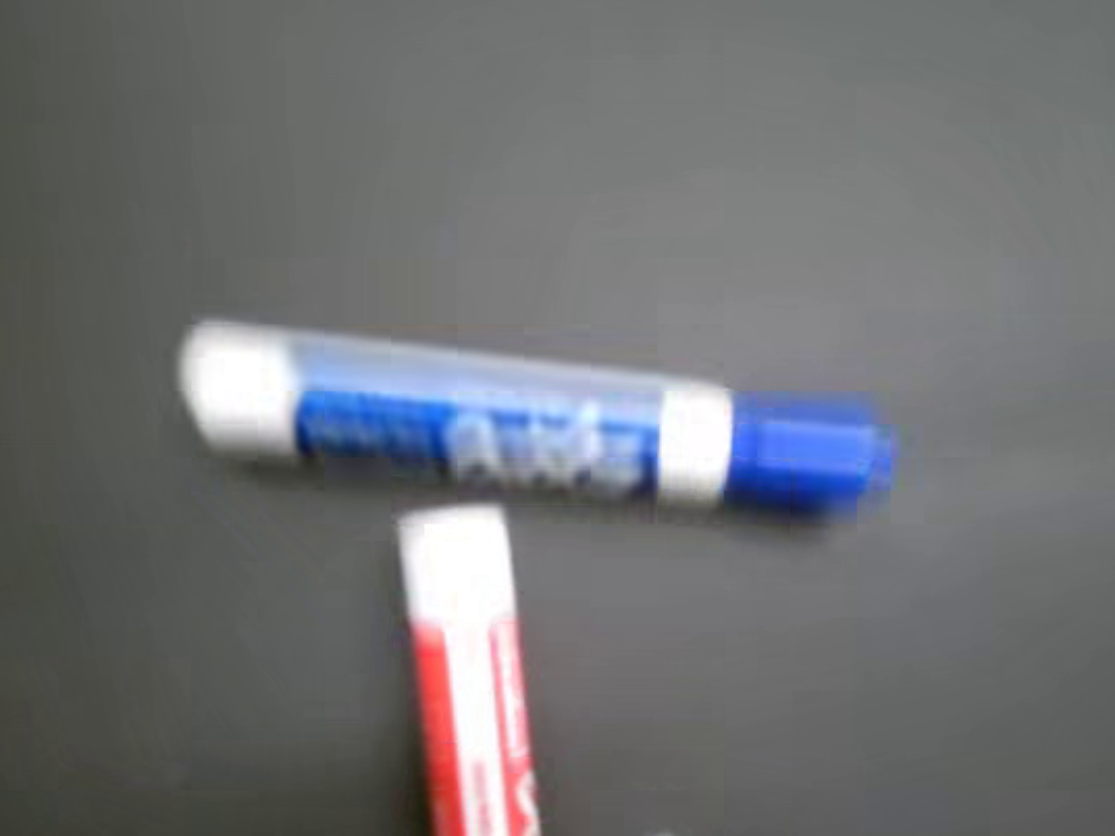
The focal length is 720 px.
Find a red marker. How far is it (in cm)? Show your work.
Pixel: (454, 547)
Opposite edges: (424, 744), (528, 732)
Apparent size = √((528 − 424)² + (744 − 732)²) = 105 px
Physical size ≈ 1.7 cm
Depth = focal length × physical size ÷ apparent size = 720 × 1.7 ÷ 105 = 11.7 cm
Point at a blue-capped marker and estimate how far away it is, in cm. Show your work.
Pixel: (269, 392)
Opposite edges: (182, 382), (888, 465)
Apparent size = √((888 − 182)² + (465 − 382)²) = 711 px
Physical size ≈ 12.9 cm
Depth = focal length × physical size ÷ apparent size = 720 × 12.9 ÷ 711 = 13.1 cm
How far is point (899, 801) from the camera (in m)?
0.138
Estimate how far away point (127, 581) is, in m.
0.149
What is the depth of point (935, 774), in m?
0.138
